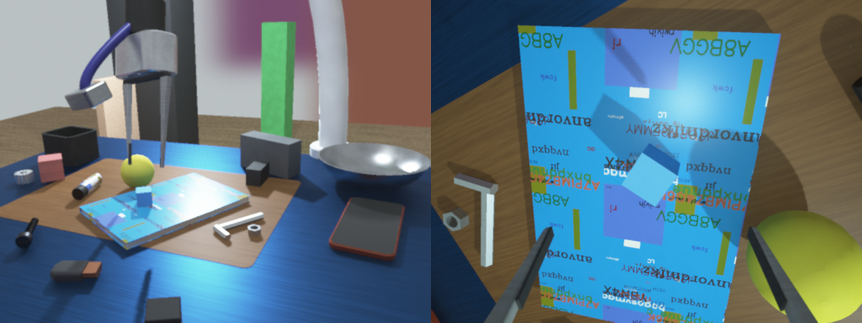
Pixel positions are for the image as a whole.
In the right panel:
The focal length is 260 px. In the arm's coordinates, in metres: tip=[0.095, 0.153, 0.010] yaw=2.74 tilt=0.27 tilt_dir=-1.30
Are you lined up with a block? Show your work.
Block: pixel (652, 175)
Going straight down, the gripper lands at: (660, 198)
Offset right in the picture ~ -0.005 m
Offset up in the picture ~ 0.013 m
Picture right, in the arm's axes = (cos(yaw), sin(yaw)) = (cos(2.74), sin(2.74)) = (-0.920, 0.391)
Picture up, in the arm's axes = (-sin(yaw), cos(yaw)) = (-0.391, -0.920)
Move = offset right * picture right + offset up * picture up = -0.005 * (-0.920, 0.391) + 0.013 * (-0.391, -0.920) = (0.000, -0.014) m
Goal = tip + move = (0.095, 0.153) + (0.000, -0.014) = (0.095, 0.139) m
Distance to move = sqrt(0.000**2 + (-0.014)**2) = 0.014 m
Lined up (within 0.02 m)? 0.014 < 0.02, so yes
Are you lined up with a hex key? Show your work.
Hex key: pixel (485, 213)
Going straight down, the gripper lands at: (660, 198)
Offset right in the picture ~ -0.139 m
Offset up in the picture ~ -0.035 m
Picture right, in the arm's axes = (cos(yaw), sin(yaw)) = (cos(2.74), sin(2.74)) = (-0.920, 0.391)
Picture up, in the arm's axes = (-sin(yaw), cos(yaw)) = (-0.391, -0.920)
Move = offset right * picture right + offset up * picture up = -0.139 * (-0.920, 0.391) + (-0.035) * (-0.391, -0.920) = (0.142, -0.022) m
Goal = tip + move = (0.095, 0.153) + (0.142, -0.022) = (0.237, 0.131) m
Distance to move = sqrt(0.142**2 + (-0.022)**2) = 0.144 m
Lined up (within 0.02 m)? 0.144 >= 0.02, so no
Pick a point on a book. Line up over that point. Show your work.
Book: pixel (602, 137)
Going straight down, the gripper lands at: (660, 198)
Offset right in the picture ~ -0.040 m
Offset up in the picture ~ 0.028 m
Picture right, in the arm's axes = (cos(yaw), sin(yaw)) = (cos(2.74), sin(2.74)) = (-0.920, 0.391)
Picture up, in the arm's axes = (-sin(yaw), cos(yaw)) = (-0.391, -0.920)
Move = offset right * picture right + offset up * picture up = -0.040 * (-0.920, 0.391) + 0.028 * (-0.391, -0.920) = (0.026, -0.041) m
Goal = tip + move = (0.095, 0.153) + (0.026, -0.041) = (0.121, 0.112) m
Distance to move = sqrt(0.026**2 + (-0.041)**2) = 0.049 m
Lined up before the move (within 0.02 m)? 0.049 >= 0.02, so no
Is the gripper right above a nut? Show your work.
Nut: pixel (452, 222)
Going straight down, the gripper lands at: (660, 198)
Offset right in the picture ~ -0.178 m
Offset up in the picture ~ -0.049 m
Picture right, in the arm's axes = (cos(yaw), sin(yaw)) = (cos(2.74), sin(2.74)) = (-0.920, 0.391)
Picture up, in the arm's axes = (-sin(yaw), cos(yaw)) = (-0.391, -0.920)
Move = offset right * picture right + offset up * picture up = -0.178 * (-0.920, 0.391) + (-0.049) * (-0.391, -0.920) = (0.183, -0.025) m
Goal = tip + move = (0.095, 0.153) + (0.183, -0.025) = (0.278, 0.128) m
Distance to move = sqrt(0.183**2 + (-0.025)**2) = 0.185 m
Lined up (within 0.02 m)? 0.185 >= 0.02, so no
